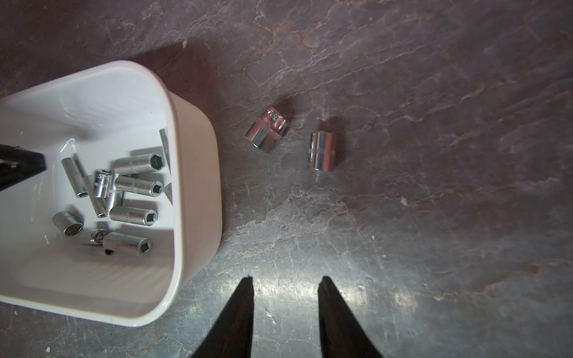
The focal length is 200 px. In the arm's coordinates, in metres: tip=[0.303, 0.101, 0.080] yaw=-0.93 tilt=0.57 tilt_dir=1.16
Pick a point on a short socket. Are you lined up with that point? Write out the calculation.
Short socket: at (64, 220)
Going straight down, the gripper lands at: (310, 245)
Gap right in the image ~ -0.279 m
Gap up in the image ~ 0.005 m
Image right, in the arm's axes = (cos(yaw), sin(yaw)) = (cos(-0.93), sin(-0.93)) = (0.598, -0.802)
Image up, in the arm's axes = (-sin(yaw), cos(yaw)) = (0.802, 0.598)
Move = gap right * image right + gap up * image up = -0.279 * (0.598, -0.802) + 0.005 * (0.802, 0.598) = (-0.163, 0.227) m
Goal = tip + move = (0.303, 0.101) + (-0.163, 0.227) = (0.140, 0.328) m
Length of the move = sqrt((-0.163)**2 + 0.227**2) = 0.279 m
Lined up (within 0.02 m)? 0.279 >= 0.02, so no
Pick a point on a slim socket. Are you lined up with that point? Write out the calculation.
Slim socket: at (74, 174)
Going straight down, the gripper lands at: (310, 245)
Gap right in the image ~ -0.270 m
Gap up in the image ~ 0.054 m
Image right, in the arm's axes = (cos(yaw), sin(yaw)) = (cos(-0.93), sin(-0.93)) = (0.598, -0.802)
Image up, in the arm's axes = (-sin(yaw), cos(yaw)) = (0.802, 0.598)
Move = gap right * image right + gap up * image up = -0.270 * (0.598, -0.802) + 0.054 * (0.802, 0.598) = (-0.118, 0.249) m
Goal = tip + move = (0.303, 0.101) + (-0.118, 0.249) = (0.185, 0.350) m
Length of the move = sqrt((-0.118)**2 + 0.249**2) = 0.276 m
Lined up (within 0.02 m)? 0.276 >= 0.02, so no
